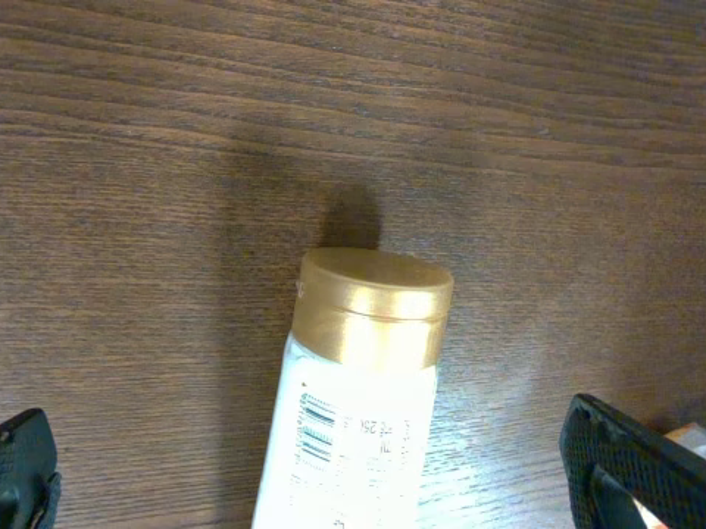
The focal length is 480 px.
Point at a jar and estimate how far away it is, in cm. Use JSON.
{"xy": [346, 450], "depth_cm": 14.4}
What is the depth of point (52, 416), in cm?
16.7
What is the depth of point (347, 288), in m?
0.134
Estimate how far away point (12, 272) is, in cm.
15.1
